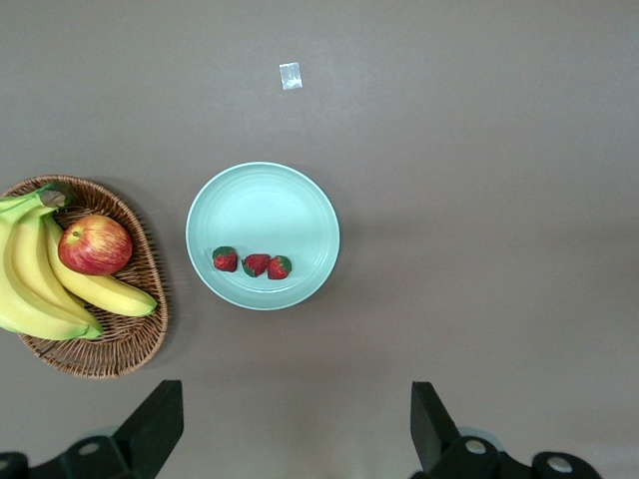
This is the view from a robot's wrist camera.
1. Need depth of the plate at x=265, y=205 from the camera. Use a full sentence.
The camera sees the plate at x=265, y=205 at a depth of 51.3 cm.
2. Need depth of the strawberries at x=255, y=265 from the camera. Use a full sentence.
The camera sees the strawberries at x=255, y=265 at a depth of 50.9 cm.
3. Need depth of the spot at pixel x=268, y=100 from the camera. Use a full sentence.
The camera sees the spot at pixel x=268, y=100 at a depth of 48.6 cm.
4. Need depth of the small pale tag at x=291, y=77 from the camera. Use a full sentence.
The camera sees the small pale tag at x=291, y=77 at a depth of 48.0 cm.
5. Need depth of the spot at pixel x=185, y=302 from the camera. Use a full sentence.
The camera sees the spot at pixel x=185, y=302 at a depth of 54.6 cm.
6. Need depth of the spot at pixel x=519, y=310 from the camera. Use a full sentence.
The camera sees the spot at pixel x=519, y=310 at a depth of 56.7 cm.
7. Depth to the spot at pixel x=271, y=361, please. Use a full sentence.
The spot at pixel x=271, y=361 is at a depth of 57.3 cm.
